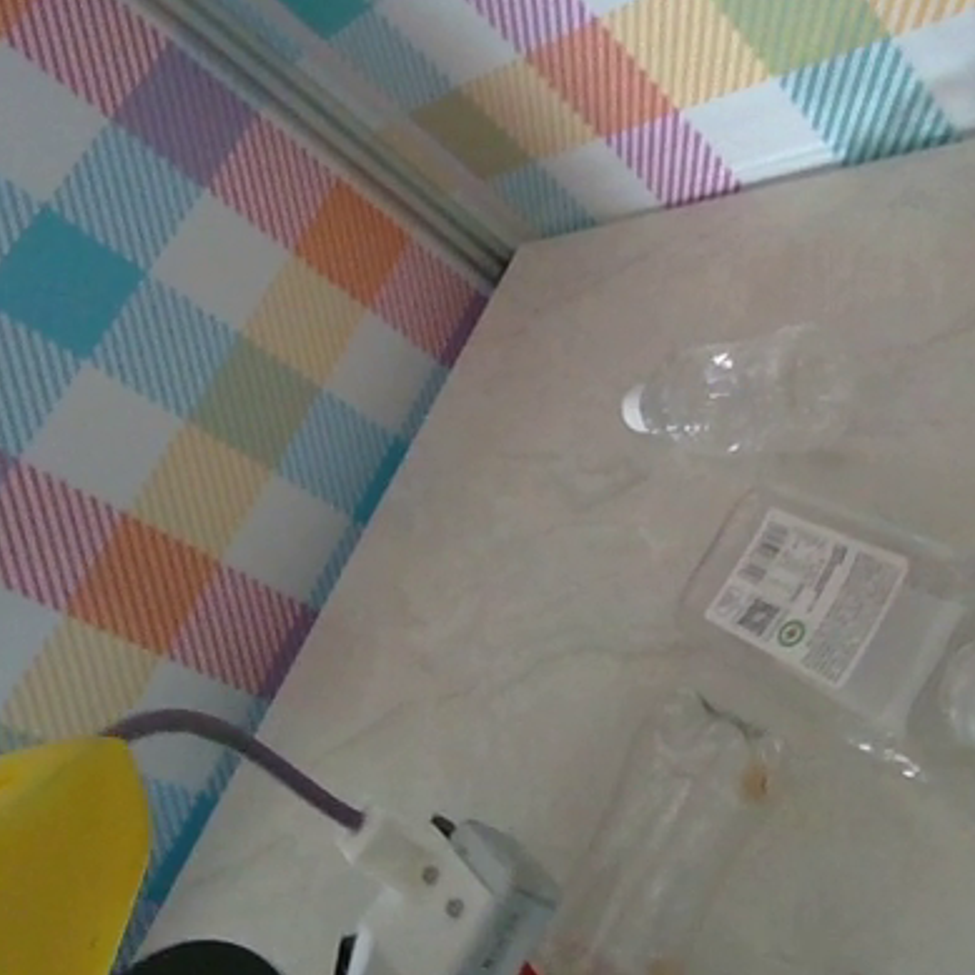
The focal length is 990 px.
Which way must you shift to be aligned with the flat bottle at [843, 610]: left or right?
Right

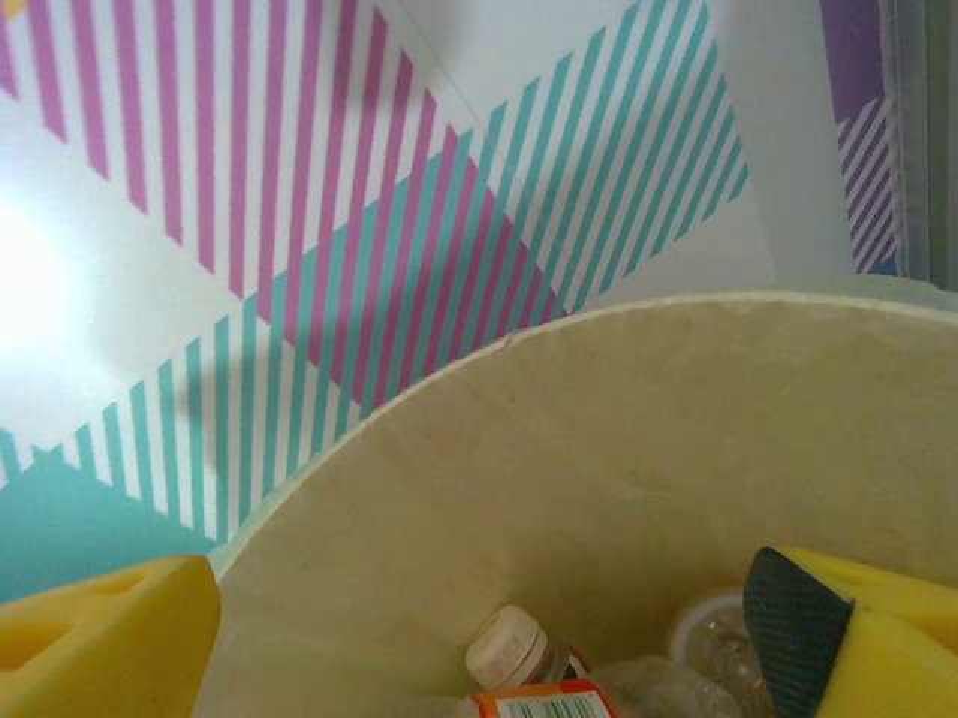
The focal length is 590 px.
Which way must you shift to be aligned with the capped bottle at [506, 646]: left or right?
Right

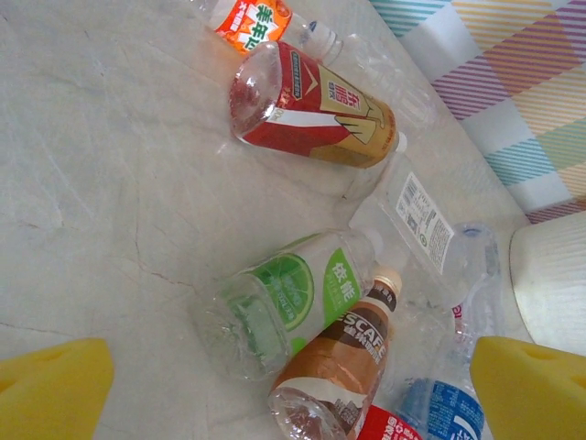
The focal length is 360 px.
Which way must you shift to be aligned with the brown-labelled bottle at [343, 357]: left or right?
Right

